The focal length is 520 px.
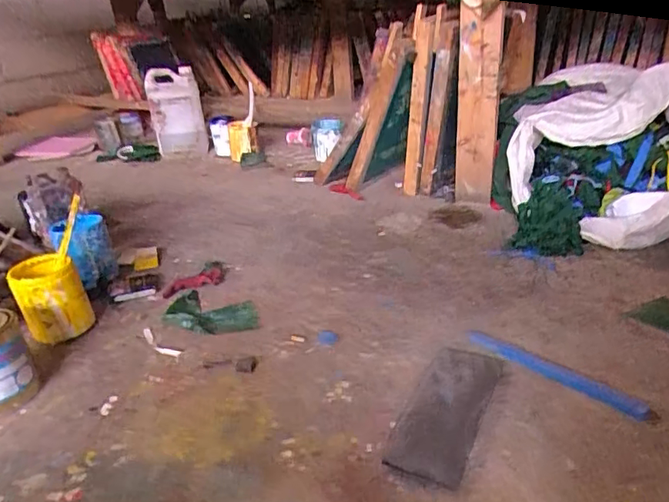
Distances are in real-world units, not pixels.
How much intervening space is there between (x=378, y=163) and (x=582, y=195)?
596mm

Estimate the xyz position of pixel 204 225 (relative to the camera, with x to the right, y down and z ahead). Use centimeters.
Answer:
(-35.5, -7.1, 145.4)

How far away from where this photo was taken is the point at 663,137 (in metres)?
1.191

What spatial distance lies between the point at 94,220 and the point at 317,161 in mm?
933

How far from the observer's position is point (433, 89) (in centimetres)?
139.6

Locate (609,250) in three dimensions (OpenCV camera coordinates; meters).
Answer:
(0.599, -0.001, 1.085)

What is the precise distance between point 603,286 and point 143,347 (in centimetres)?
87.6

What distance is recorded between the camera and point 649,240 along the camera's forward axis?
42.10 inches

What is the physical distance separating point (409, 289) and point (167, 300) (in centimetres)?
49.0

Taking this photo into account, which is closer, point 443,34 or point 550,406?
point 550,406

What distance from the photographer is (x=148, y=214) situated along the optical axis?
4.983 feet

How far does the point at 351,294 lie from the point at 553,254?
0.465 metres

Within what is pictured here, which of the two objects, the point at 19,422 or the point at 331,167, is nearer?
the point at 19,422

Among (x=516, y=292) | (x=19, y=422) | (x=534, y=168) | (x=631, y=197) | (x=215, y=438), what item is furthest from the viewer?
(x=534, y=168)

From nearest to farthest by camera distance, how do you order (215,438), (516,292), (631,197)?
(215,438) < (516,292) < (631,197)

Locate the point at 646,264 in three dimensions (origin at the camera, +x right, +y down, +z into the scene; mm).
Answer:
(675, 29, 1072)

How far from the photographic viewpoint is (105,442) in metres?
0.747

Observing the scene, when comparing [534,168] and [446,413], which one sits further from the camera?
[534,168]

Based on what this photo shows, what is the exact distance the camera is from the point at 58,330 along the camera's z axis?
3.117 feet

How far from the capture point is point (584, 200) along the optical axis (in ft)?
3.891

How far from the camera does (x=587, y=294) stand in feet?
3.173

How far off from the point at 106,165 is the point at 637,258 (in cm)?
181.7

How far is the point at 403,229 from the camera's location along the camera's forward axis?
1.290 meters
